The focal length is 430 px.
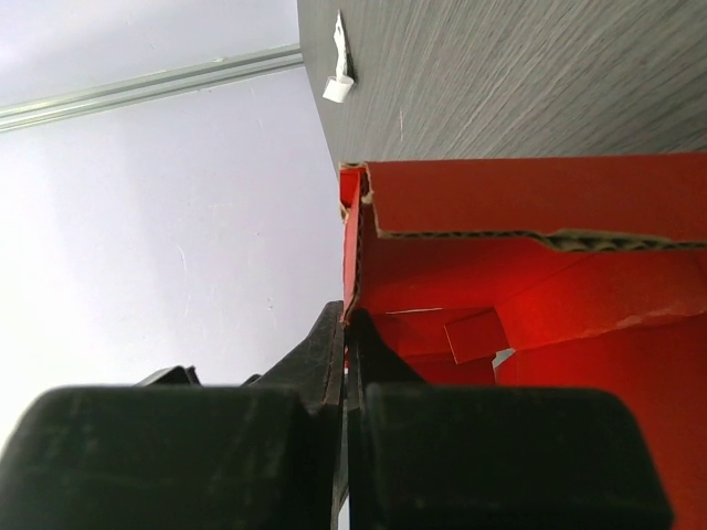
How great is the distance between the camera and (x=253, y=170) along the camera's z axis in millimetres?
764

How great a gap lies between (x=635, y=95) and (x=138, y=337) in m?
0.79

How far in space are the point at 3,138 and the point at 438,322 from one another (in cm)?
87.9

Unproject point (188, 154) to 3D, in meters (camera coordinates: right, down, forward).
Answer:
(-0.294, -0.195, 0.759)

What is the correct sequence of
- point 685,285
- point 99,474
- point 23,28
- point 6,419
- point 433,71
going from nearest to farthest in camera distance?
point 99,474 → point 685,285 → point 433,71 → point 23,28 → point 6,419

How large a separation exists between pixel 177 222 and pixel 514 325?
2.266 feet

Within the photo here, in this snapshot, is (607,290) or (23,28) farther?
(23,28)

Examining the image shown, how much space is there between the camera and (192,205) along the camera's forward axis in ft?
2.48

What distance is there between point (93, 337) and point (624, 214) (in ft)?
2.74

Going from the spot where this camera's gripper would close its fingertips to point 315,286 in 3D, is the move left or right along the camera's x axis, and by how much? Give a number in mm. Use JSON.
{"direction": "left", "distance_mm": 67}

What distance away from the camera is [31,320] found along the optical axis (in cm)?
73.0

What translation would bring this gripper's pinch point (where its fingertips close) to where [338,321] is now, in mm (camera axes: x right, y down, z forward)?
(-2, -1, -23)

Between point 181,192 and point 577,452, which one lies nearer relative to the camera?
point 577,452

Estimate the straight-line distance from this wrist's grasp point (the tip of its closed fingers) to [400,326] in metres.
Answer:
0.06

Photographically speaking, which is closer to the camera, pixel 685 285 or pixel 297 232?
pixel 685 285

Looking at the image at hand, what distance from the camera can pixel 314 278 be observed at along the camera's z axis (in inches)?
29.86

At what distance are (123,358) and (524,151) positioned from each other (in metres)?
0.77

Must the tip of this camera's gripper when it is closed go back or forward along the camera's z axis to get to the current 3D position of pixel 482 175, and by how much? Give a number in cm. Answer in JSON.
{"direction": "back", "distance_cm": 7.0}

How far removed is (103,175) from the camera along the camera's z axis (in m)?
0.75

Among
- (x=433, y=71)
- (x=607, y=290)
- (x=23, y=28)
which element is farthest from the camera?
(x=23, y=28)

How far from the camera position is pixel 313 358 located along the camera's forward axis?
0.10 meters

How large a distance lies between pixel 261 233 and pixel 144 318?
0.25 m

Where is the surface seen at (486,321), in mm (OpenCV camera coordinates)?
(61, 27, 200)

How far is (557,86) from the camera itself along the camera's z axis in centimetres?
12.9

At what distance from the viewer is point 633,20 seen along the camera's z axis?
0.10 metres

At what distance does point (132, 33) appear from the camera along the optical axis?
62.6cm

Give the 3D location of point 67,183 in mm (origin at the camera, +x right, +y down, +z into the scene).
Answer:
(-500, -140, 746)
